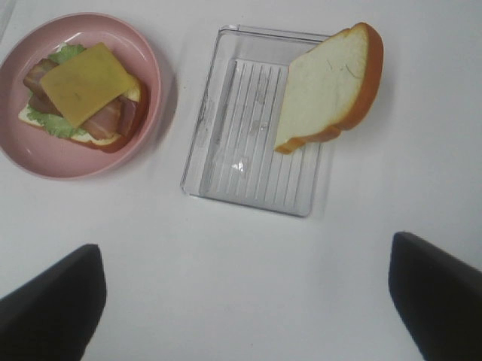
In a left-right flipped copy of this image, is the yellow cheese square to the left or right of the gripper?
right

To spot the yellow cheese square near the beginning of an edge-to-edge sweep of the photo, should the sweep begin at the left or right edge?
left

